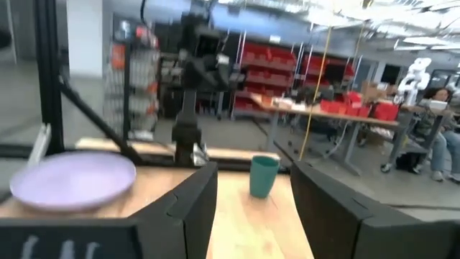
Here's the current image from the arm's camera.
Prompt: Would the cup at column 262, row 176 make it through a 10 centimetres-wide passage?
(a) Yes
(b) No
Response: a

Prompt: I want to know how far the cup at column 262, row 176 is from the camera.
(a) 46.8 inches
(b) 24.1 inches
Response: b

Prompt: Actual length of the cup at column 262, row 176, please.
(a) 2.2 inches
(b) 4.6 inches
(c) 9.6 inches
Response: b

